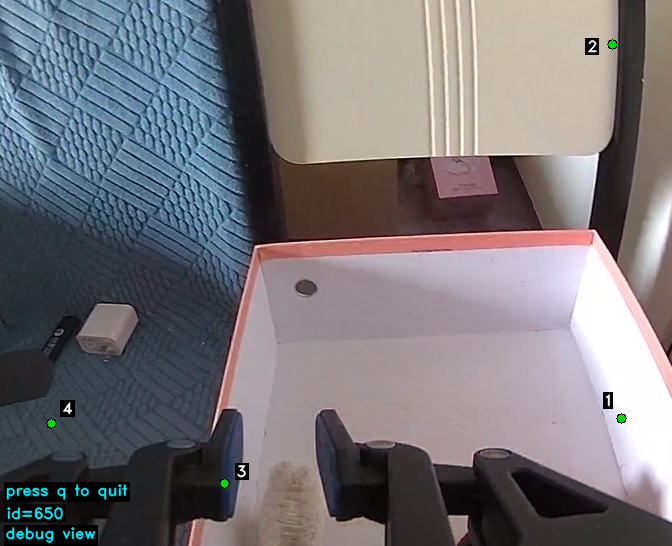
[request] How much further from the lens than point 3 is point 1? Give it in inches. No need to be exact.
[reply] 11 inches
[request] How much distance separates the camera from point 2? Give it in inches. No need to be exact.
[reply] 14 inches
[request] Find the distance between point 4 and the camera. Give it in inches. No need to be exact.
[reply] 17 inches
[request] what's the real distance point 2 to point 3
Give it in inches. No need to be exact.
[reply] 17 inches
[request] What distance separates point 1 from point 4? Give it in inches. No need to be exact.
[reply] 20 inches
